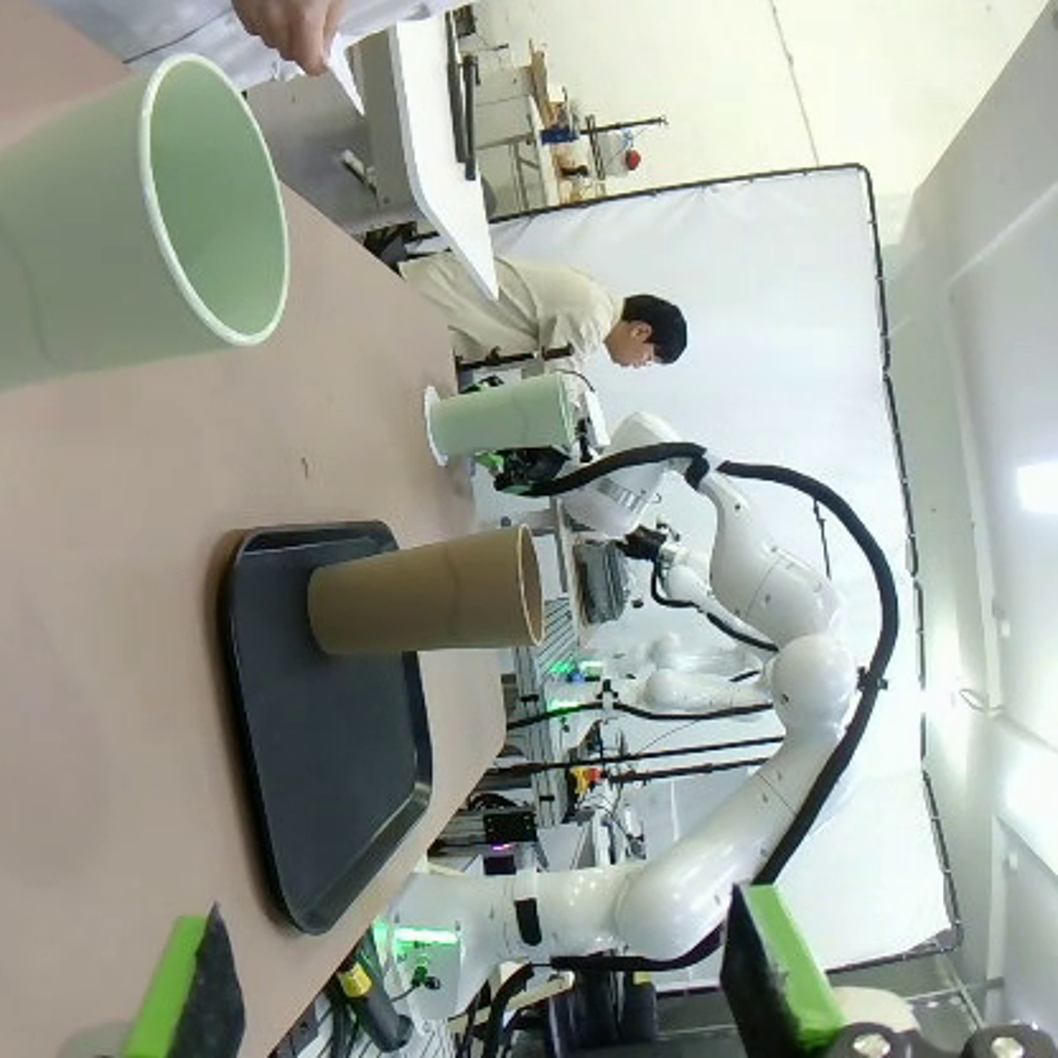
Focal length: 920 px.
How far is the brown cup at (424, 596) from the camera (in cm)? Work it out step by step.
Physical span ≈ 6.9 cm
Edges: (419, 548), (430, 649)
Span in the image = √((430 − 419)² + (649 − 548)²) = 102 px
Depth = focal length × physical span ÷ span in the image = 920 × 6.9 ÷ 102 = 62.2 cm
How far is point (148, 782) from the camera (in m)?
0.427
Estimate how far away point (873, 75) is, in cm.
349.1
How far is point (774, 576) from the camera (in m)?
1.133
